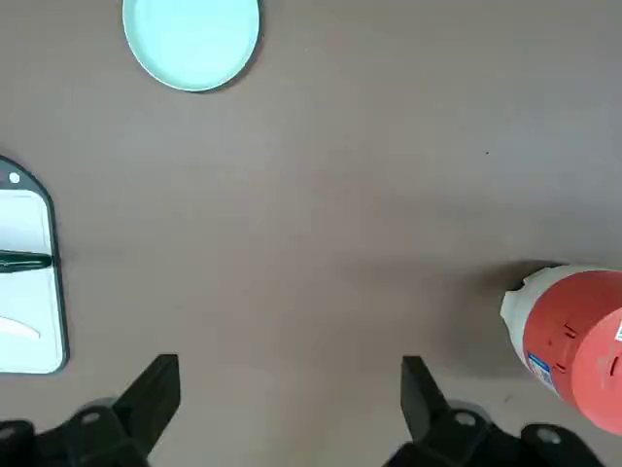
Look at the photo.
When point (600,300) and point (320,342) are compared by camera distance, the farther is point (320,342).
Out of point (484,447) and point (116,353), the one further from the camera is point (116,353).
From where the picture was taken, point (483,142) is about 0.538 m away.
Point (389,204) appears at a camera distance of 0.558 m.
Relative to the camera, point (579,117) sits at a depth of 0.527 m.
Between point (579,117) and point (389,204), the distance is 0.292 m.
